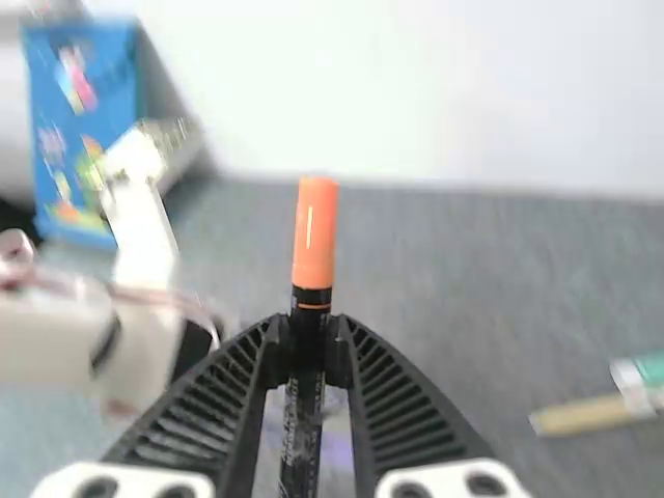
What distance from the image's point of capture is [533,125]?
476mm

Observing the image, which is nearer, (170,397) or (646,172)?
(170,397)

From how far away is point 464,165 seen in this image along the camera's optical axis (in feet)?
1.77

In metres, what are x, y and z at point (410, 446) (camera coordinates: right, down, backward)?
(0.012, 0.035, -0.084)

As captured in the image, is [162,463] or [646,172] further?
[646,172]

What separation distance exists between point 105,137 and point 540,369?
565mm

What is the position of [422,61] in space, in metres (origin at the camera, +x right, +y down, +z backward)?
(0.081, -0.188, -0.468)

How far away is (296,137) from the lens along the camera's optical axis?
1.959 ft

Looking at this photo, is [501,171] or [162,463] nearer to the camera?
[162,463]

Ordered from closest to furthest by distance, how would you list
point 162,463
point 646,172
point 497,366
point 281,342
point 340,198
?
point 162,463, point 281,342, point 497,366, point 646,172, point 340,198

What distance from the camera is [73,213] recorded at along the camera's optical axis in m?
0.66

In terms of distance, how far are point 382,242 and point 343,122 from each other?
15.0 cm

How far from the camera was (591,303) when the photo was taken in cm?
41.8

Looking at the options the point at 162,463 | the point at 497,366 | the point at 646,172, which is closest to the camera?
the point at 162,463

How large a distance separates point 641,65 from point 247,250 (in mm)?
448

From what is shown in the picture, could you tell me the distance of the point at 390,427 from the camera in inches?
3.51

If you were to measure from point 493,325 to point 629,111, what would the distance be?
235 mm

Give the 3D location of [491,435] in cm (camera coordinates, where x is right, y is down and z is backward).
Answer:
(11.7, 14.5, -36.7)

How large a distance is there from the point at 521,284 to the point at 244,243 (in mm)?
333

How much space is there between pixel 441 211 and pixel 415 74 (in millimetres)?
154

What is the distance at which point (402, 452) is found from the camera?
8.4 centimetres

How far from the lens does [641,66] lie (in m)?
0.41

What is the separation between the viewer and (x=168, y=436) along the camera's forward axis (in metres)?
0.08
